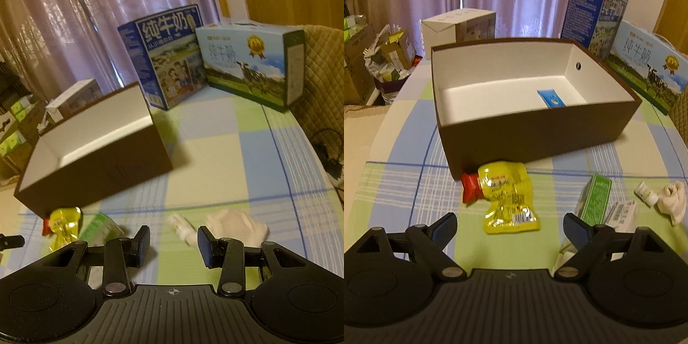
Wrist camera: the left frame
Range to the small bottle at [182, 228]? 28.6 centimeters
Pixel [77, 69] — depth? 137.4 centimeters
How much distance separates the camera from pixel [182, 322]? 4.1 centimeters
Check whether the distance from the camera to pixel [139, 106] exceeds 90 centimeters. Nope
